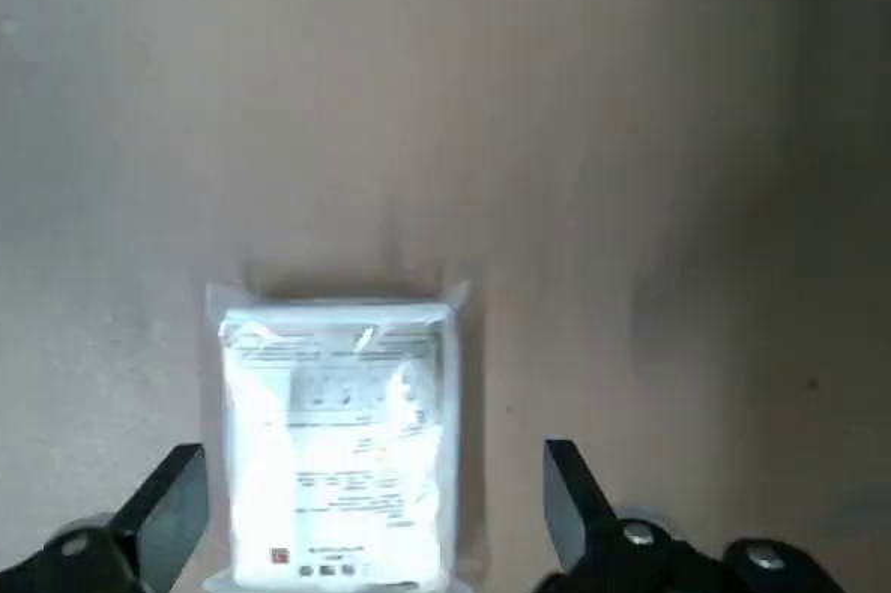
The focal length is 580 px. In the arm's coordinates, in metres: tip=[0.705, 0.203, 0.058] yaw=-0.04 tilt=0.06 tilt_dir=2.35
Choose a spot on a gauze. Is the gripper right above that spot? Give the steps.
Gauze: pixel (338, 445)
Going straight down, the gripper lands at: (391, 401)
Error right in the picture ≈ -0.017 m
Error up in the picture ≈ -0.015 m
Picture right, in the arm's axes = (cos(yaw), sin(yaw)) = (cos(-0.04), sin(-0.04)) = (0.999, -0.040)
Picture up, in the arm's axes = (-sin(yaw), cos(yaw)) = (0.040, 0.999)
Move = error right × picture right + error up × picture up = -0.017 × (0.999, -0.040) + (-0.015) × (0.040, 0.999) = (-0.018, -0.014) m
New position = tip + move = (0.705, 0.203) + (-0.018, -0.014) = (0.687, 0.189) m
Length of the move = √((-0.018)² + (-0.014)²) = 0.023 m
Lined up (within 0.02 m)? 0.023 ≥ 0.02, so no
